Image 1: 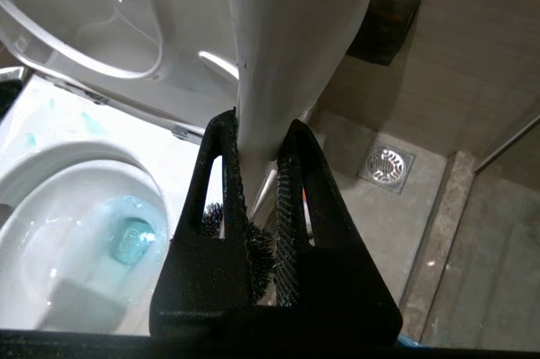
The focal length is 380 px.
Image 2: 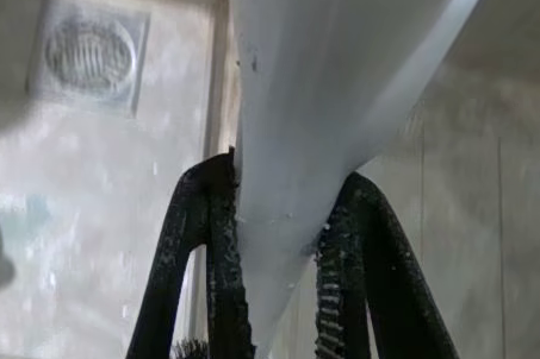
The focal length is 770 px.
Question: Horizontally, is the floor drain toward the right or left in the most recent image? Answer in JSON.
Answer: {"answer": "left"}

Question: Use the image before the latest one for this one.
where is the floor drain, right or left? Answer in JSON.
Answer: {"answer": "right"}

